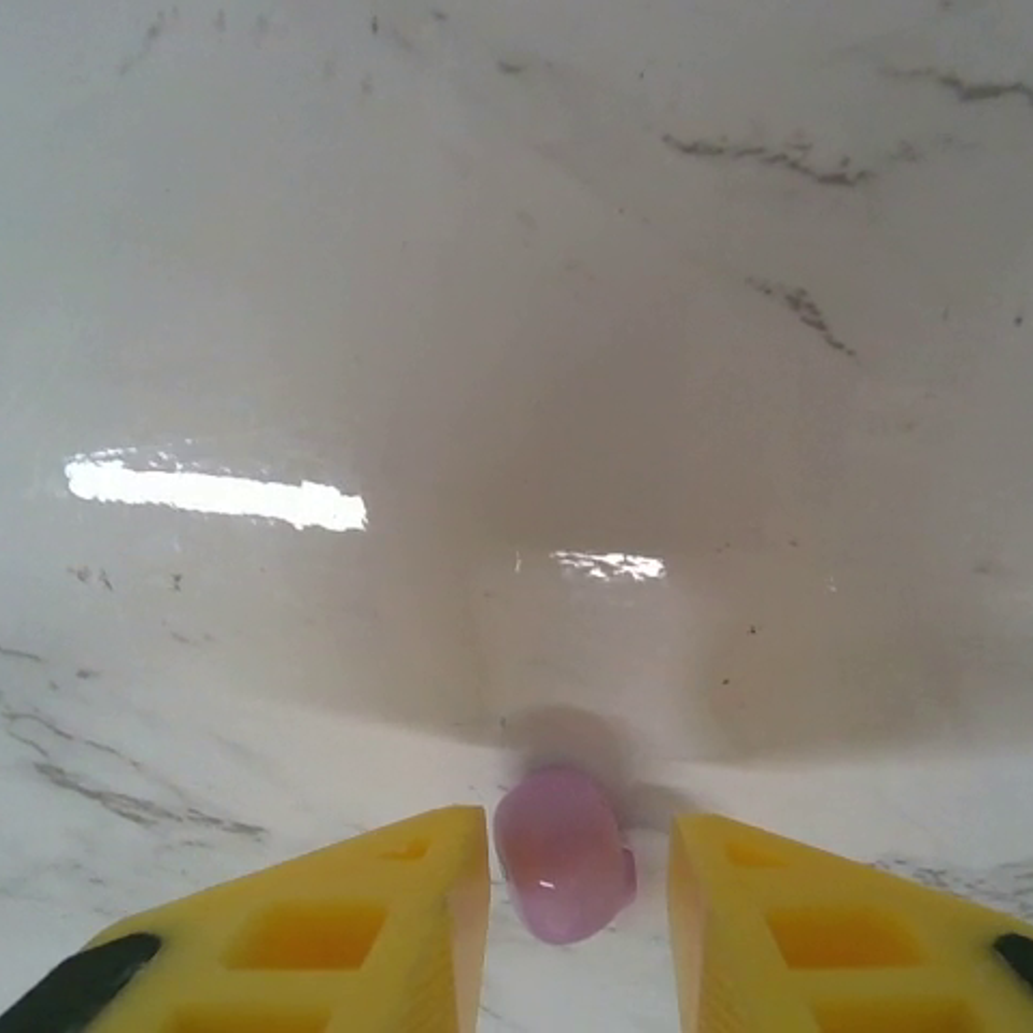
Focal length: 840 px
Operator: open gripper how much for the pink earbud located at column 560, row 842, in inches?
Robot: about 0.6 inches
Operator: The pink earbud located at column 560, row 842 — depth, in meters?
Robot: about 0.094 meters
